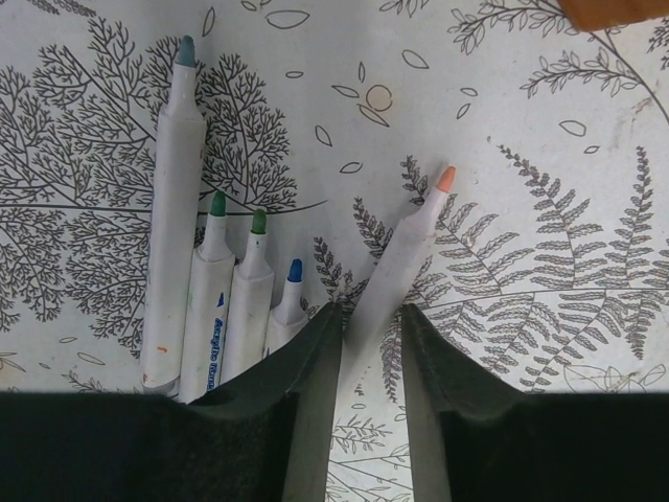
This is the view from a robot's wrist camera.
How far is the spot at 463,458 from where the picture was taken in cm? 4.8 cm
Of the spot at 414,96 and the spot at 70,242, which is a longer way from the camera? The spot at 70,242
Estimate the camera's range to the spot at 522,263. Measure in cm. 14.3 cm
